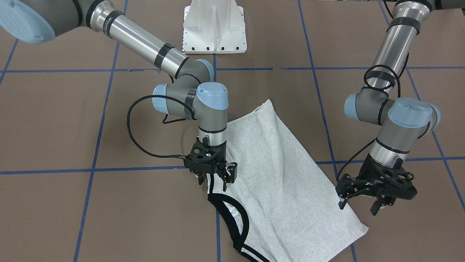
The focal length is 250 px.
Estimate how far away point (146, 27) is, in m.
1.076
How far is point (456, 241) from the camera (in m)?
0.766
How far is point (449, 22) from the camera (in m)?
1.182
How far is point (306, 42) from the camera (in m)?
1.078
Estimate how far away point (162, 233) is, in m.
0.743
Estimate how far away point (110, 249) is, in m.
0.719
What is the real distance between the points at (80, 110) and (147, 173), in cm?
35.0
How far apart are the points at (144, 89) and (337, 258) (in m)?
0.855
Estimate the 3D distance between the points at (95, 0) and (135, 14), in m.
0.473
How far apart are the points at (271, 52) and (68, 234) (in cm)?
95.7
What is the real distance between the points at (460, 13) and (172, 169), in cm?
150.6
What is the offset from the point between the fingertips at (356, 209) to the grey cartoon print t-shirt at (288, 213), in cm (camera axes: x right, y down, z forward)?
-17.0, 3.5, 7.4
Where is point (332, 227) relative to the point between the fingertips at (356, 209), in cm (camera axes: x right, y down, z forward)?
-4.3, 6.9, 5.4
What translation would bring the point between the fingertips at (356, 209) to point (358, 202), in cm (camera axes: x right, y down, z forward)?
6.1, 1.0, 11.1
